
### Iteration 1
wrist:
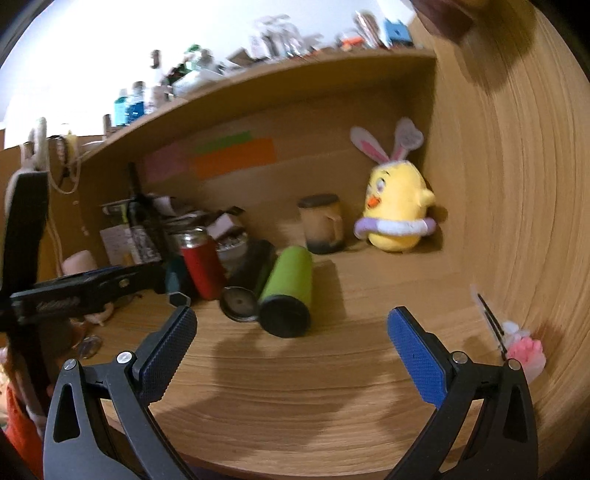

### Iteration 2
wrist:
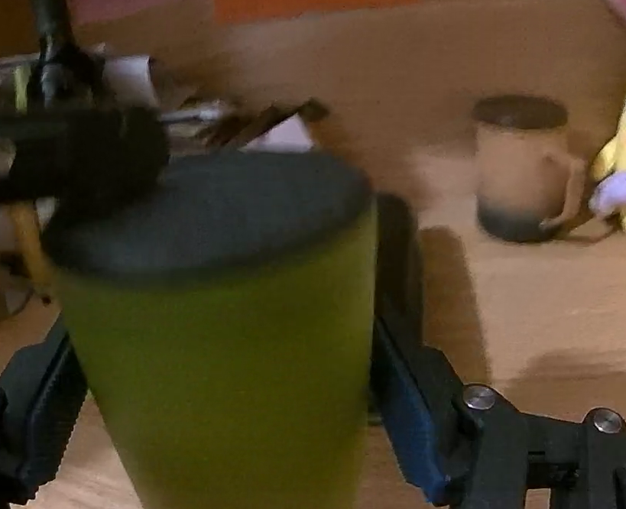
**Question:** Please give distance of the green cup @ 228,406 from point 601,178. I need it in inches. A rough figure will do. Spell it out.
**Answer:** nineteen inches

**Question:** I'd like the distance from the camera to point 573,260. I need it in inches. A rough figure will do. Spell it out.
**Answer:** fifteen inches

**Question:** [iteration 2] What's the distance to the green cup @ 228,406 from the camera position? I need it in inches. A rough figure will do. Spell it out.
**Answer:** three inches

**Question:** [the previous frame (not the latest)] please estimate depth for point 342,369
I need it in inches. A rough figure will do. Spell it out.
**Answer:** eight inches

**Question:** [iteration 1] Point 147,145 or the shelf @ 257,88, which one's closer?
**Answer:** the shelf @ 257,88

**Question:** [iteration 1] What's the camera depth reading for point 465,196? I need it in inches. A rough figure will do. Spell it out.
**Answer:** eleven inches

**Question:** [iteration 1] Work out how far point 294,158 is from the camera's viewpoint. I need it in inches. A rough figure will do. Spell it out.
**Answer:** twenty inches

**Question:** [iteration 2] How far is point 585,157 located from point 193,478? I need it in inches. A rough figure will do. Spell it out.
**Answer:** nineteen inches

